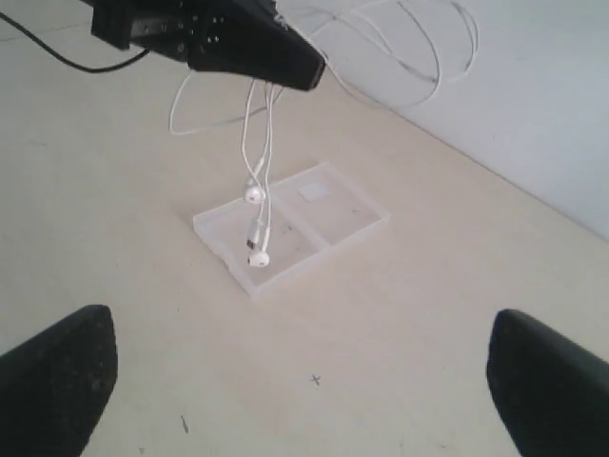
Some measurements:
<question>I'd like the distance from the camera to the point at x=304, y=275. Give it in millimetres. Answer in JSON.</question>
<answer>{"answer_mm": 484}</answer>
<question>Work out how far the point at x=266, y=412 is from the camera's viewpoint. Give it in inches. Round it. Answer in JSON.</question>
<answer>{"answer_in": 15}</answer>
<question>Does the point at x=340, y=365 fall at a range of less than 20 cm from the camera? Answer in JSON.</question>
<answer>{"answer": false}</answer>
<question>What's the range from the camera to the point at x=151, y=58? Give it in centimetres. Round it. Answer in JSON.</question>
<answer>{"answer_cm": 78}</answer>
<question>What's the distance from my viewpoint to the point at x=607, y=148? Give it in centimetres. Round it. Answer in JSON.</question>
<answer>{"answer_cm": 53}</answer>
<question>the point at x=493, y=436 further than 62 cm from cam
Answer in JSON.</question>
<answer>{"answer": false}</answer>
